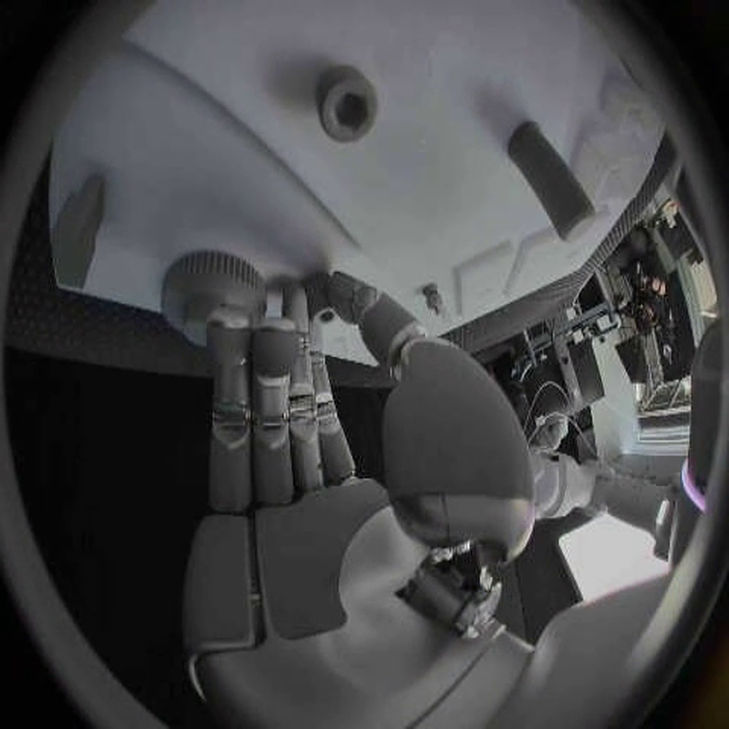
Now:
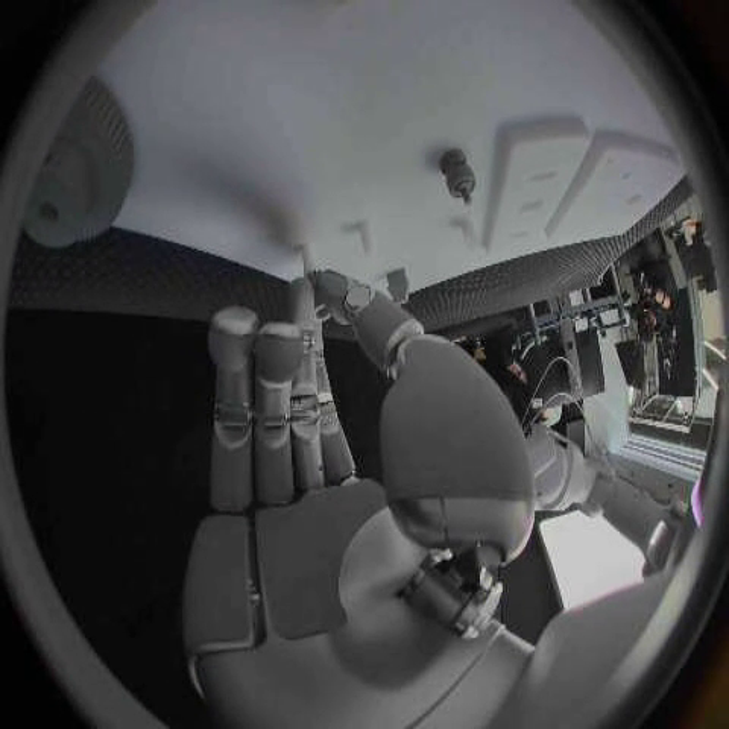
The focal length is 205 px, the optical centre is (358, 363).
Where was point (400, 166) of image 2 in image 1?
[400, 296]
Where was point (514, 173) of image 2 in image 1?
[467, 284]
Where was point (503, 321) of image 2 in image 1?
[502, 349]
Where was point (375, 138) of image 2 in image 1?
[387, 290]
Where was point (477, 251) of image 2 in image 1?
[456, 317]
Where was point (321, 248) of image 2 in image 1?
[352, 336]
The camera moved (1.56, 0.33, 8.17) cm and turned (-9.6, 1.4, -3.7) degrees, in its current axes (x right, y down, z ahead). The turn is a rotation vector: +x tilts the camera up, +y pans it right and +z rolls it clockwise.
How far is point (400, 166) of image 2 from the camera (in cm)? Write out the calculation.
Same point in image 1: (400, 296)
Lens distortion: too large to triangulate
Depth by eye ~ 7.7 cm
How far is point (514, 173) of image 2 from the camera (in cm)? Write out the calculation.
Same point in image 1: (467, 284)
Lens distortion: too large to triangulate
Depth by eye ~ 7.0 cm
